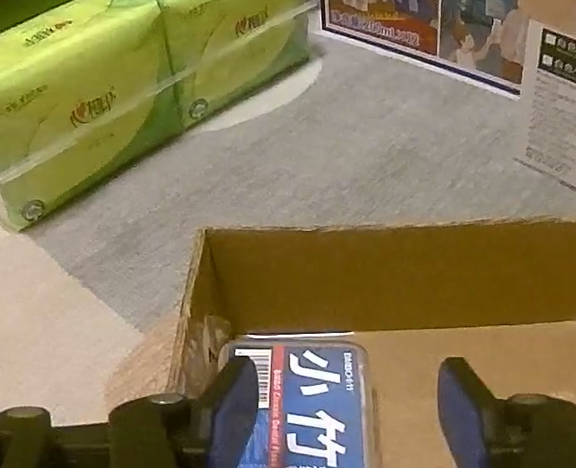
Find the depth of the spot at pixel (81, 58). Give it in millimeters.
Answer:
337 mm
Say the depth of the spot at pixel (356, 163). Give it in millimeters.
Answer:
383 mm
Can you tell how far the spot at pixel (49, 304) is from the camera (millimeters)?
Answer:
313 mm
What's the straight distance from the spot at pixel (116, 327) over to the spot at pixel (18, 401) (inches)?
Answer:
2.4 in
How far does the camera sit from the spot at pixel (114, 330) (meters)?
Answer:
0.298 m
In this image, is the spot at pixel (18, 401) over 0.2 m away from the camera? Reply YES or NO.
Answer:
YES
